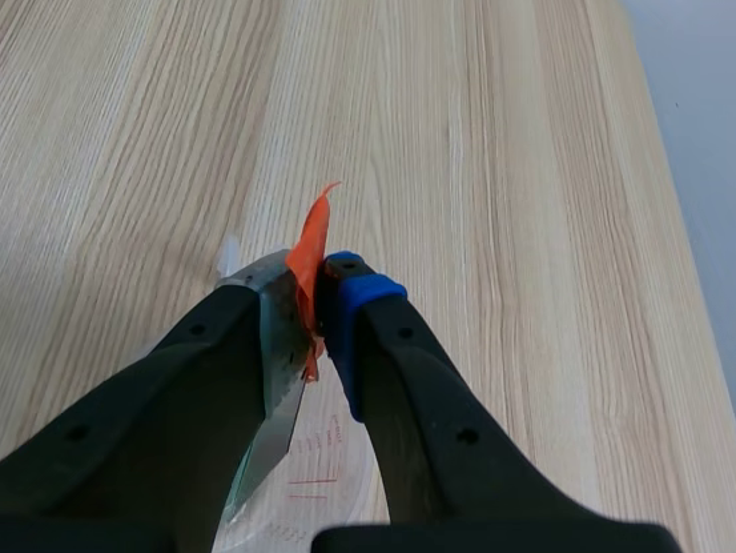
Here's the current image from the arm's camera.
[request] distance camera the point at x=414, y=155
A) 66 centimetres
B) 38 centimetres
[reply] B
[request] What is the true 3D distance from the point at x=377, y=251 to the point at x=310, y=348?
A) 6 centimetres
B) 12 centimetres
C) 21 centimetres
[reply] C
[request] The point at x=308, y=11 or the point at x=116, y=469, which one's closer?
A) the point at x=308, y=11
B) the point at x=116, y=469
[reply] B
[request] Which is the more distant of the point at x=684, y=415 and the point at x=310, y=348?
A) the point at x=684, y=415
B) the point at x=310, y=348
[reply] A
